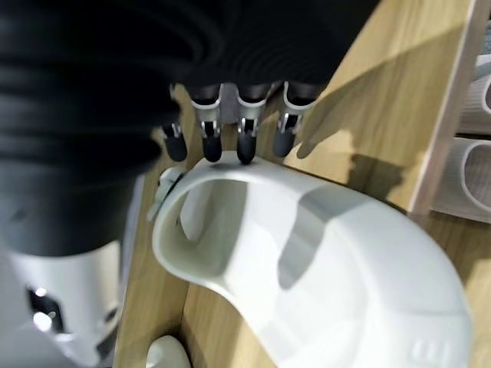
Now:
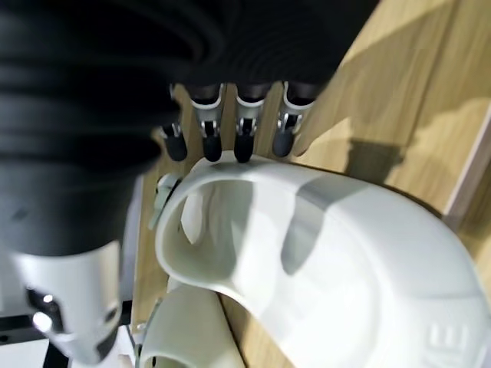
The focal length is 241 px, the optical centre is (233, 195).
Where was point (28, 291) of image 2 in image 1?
on the gripper
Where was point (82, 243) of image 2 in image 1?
on the gripper
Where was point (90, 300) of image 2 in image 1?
on the gripper
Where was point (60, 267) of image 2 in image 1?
on the gripper
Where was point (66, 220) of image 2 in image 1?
on the gripper
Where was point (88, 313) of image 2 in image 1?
on the gripper
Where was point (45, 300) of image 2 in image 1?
on the gripper
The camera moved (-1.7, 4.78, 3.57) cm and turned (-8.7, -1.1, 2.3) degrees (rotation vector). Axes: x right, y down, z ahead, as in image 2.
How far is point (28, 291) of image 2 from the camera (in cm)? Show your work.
Same point in image 1: it moves with the camera, so can't triangulate
Depth ≈ 6.4 cm
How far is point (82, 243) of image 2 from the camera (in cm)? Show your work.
Same point in image 1: it moves with the camera, so can't triangulate
Depth ≈ 6.1 cm
